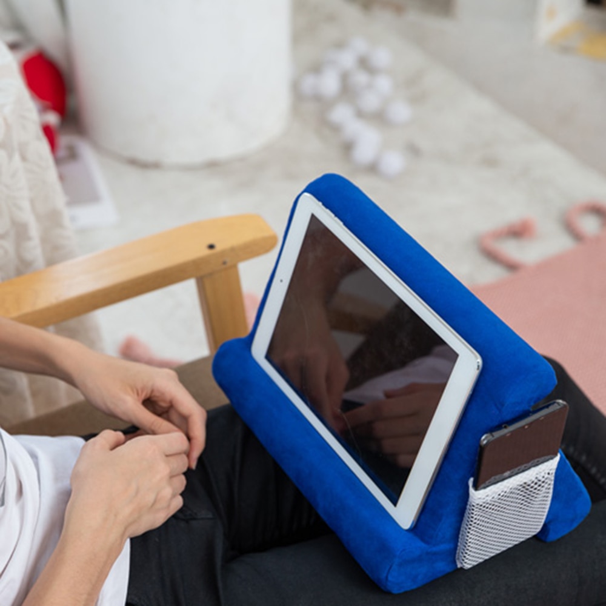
Give your best guess for how wide the blue foam tablet pillow stand is.

29.5 centimeters

What's the range from the camera to the blue foam tablet pillow stand?

88.6 centimeters

How far does the white tablet extend at its longest?

22.5 centimeters

Calculate the distance from the white tablet @ column 363, row 360 to the dark smartphone @ column 520, row 445.

14.5 centimeters

